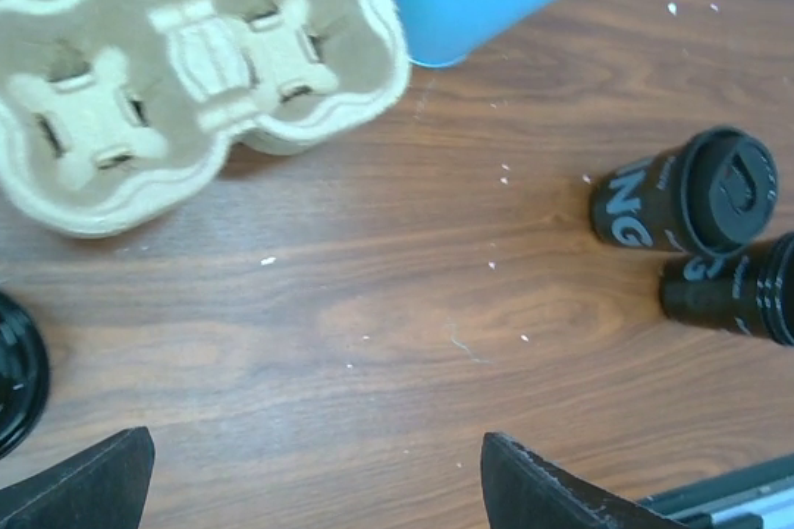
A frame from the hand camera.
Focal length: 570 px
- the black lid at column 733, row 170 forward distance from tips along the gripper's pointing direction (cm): 25.6
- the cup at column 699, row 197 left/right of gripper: right
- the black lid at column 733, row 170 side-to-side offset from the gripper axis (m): right: 0.268
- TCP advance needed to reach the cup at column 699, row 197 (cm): 23.8
